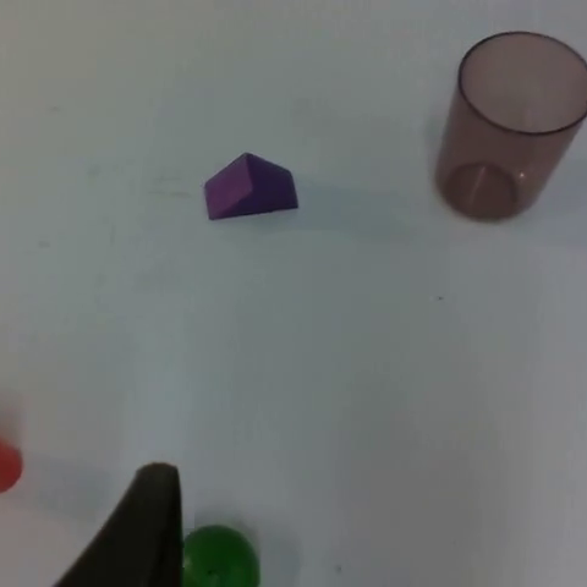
(1) From the camera's view, would pushing the translucent brown cup @ (525,97) on its right side make it slide toward the purple block @ (253,186)?
[A] yes
[B] no
Solution: [A] yes
(2) Suppose the image is mirrored top-to-bottom; is the purple block @ (253,186) then positioned higher in it than the translucent brown cup @ (525,97)?
[A] no
[B] yes
Solution: [B] yes
(3) If this photo were rotated 90 degrees clockwise, would the translucent brown cup @ (525,97) be above or below the purple block @ (253,186)?
[A] below
[B] above
Solution: [A] below
(4) If this picture were rotated 90 degrees counterclockwise, which of the translucent brown cup @ (525,97) or the green ball @ (220,559) would be further left?
[A] the translucent brown cup
[B] the green ball
Solution: [A] the translucent brown cup
(5) In a largest-first ranking, would it be wrong to place the purple block @ (253,186) behind the translucent brown cup @ (525,97)?
[A] yes
[B] no
Solution: [B] no
(6) If a lidar swept both from the same distance, which of the purple block @ (253,186) or the translucent brown cup @ (525,97) would it hit with more beams?
[A] the purple block
[B] the translucent brown cup
Solution: [B] the translucent brown cup
